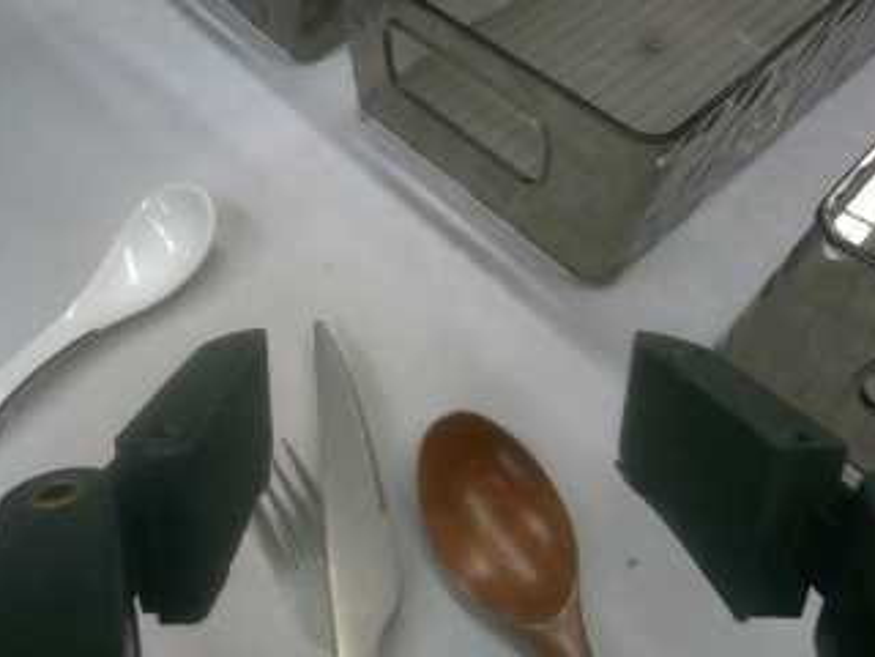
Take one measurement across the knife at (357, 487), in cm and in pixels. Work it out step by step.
Actual size ≈ 1.8 cm
Opposite edges: (324, 490), (381, 485)
Size in the image = sqrt((381 - 324)^2 + (490 - 485)^2) = 57 px
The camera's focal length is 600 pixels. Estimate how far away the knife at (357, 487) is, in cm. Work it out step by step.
Depth = focal length * actual size / size in the image = 600 * 1.8 / 57 = 18.9 cm
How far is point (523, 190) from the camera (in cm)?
22.0
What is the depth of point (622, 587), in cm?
17.8
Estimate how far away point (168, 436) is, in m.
0.069
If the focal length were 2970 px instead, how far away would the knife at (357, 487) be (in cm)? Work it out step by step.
Depth = focal length * actual size / size in the image = 2970 * 1.8 / 57 = 93.8 cm
